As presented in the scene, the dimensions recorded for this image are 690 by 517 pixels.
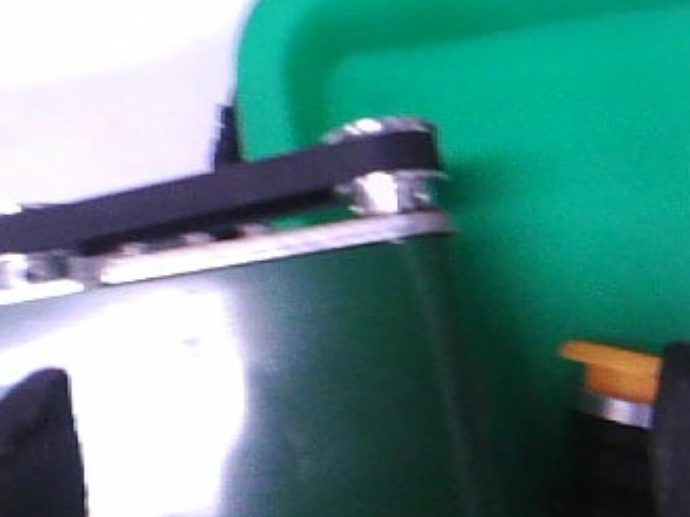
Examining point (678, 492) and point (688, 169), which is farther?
point (688, 169)

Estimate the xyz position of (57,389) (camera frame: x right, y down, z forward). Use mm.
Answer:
(-29, 13, 107)

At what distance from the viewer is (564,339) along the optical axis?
0.956 ft

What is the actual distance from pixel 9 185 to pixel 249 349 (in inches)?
4.28

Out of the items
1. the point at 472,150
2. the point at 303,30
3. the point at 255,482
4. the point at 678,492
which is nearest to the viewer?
the point at 678,492

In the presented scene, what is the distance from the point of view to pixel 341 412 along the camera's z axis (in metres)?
0.226

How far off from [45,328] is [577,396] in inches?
5.64

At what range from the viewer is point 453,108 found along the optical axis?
29.9 cm

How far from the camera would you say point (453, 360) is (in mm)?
229

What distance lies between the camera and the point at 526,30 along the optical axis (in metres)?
0.300

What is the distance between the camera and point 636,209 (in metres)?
0.297

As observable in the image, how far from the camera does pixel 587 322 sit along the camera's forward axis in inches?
11.51

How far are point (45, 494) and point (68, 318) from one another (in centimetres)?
13.0

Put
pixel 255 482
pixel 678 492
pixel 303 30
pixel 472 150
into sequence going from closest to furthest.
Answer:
pixel 678 492 → pixel 255 482 → pixel 303 30 → pixel 472 150

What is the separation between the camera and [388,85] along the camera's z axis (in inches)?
11.75

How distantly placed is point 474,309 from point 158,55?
0.118m

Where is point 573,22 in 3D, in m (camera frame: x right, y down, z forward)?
(0.067, -0.070, 0.300)

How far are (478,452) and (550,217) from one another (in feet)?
0.302

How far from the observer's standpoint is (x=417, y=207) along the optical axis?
9.15 inches

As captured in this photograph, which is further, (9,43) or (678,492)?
(9,43)

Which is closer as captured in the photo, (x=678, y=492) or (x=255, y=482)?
(x=678, y=492)

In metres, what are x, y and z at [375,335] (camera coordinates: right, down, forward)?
(0.007, 0.017, 0.228)
